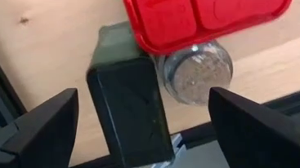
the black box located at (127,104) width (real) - 3.1 cm
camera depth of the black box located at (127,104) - 12.7 cm
